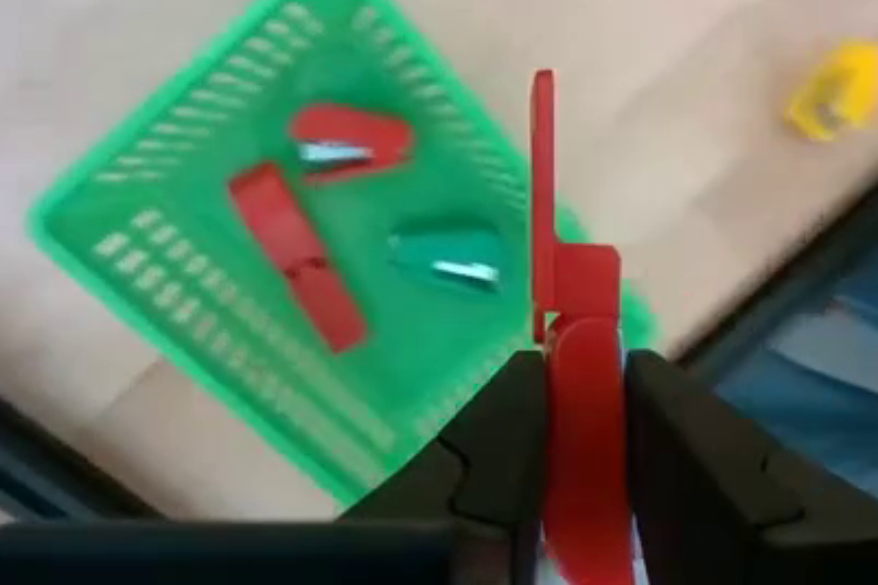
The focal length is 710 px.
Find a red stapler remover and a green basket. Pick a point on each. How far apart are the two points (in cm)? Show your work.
Red stapler remover: pixel (351, 136), depth ≈ 23.9 cm
Green basket: pixel (202, 253), depth ≈ 24.7 cm
Gap in the image plane ≈ 6.7 cm
Depth gap = 24.7 − 23.9 = 0.8 cm
Distance = √(gap in the image plane² + depth gap²) = √(6.7² + 0.8²) = 6.7 cm
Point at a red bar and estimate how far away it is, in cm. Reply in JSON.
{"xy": [294, 257], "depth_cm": 24.9}
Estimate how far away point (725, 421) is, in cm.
7.9
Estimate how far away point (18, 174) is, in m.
0.235
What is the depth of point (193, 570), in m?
0.035
